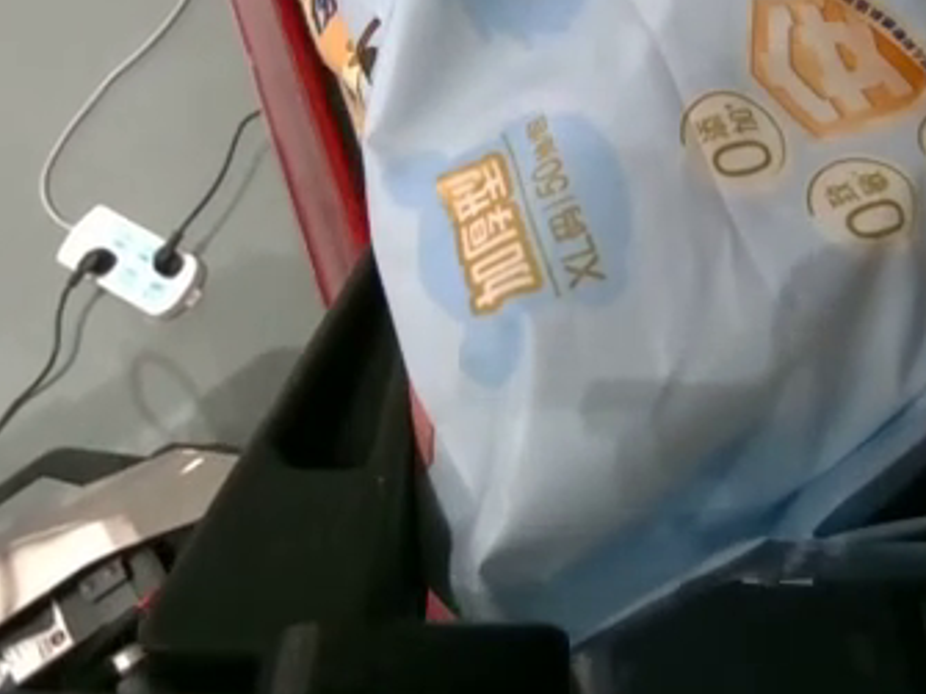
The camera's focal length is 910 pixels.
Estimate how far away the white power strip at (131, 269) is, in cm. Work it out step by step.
Real size ~ 9.2 cm
Edges: (116, 297), (150, 234)
Size in pixels = sqrt((150 - 116)**2 + (297 - 234)**2) = 72 px
Depth = focal length * real size / size in pixels = 910 * 9.2 / 72 = 116.3 cm
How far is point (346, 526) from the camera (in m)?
0.078
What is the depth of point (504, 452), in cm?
7.9
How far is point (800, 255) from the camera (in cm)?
8.1
